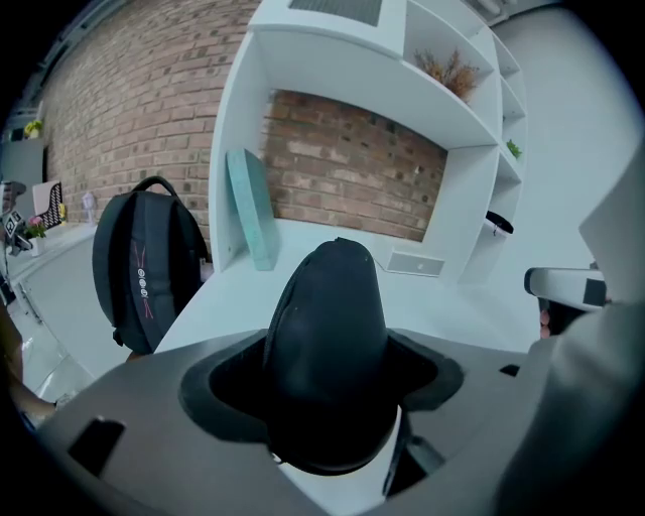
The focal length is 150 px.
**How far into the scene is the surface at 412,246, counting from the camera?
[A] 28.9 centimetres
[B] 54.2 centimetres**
B

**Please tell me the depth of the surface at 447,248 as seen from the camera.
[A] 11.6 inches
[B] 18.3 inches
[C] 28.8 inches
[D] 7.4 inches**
B

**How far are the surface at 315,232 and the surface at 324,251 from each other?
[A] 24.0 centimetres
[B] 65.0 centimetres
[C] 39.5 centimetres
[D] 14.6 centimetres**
C

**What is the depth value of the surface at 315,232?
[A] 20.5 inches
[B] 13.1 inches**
A

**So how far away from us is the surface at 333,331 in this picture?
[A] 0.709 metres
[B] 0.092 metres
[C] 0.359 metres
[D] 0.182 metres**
B

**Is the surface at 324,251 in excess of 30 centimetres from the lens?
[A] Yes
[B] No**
B

